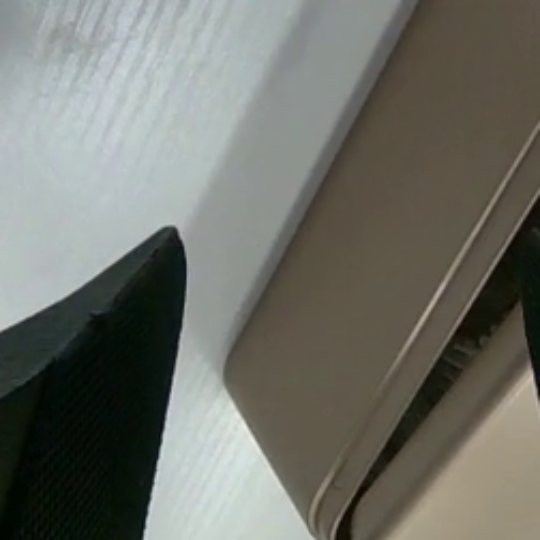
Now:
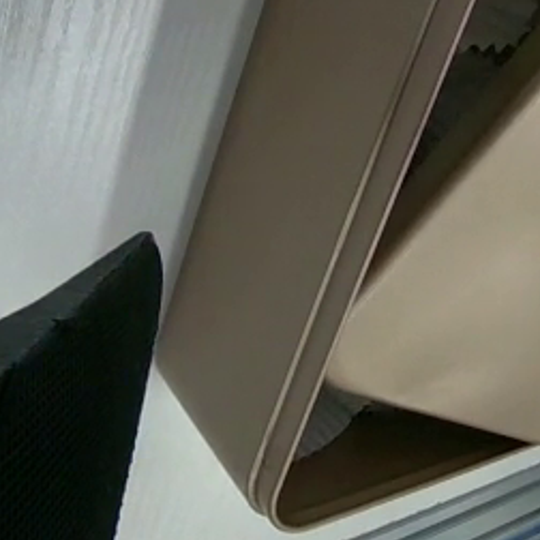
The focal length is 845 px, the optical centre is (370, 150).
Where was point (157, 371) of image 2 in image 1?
[226, 393]
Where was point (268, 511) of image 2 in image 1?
[327, 539]
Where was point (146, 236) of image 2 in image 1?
on the gripper
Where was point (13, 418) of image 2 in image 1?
on the gripper
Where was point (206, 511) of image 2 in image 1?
out of view
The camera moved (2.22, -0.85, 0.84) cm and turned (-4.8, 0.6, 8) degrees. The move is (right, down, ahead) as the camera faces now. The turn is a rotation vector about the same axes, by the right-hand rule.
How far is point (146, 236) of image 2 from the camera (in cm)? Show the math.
In image 1: it moves with the camera, so can't triangulate
Depth by eye ≈ 14.7 cm
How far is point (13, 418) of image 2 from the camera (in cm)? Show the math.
In image 1: it moves with the camera, so can't triangulate
Depth by eye ≈ 8.4 cm
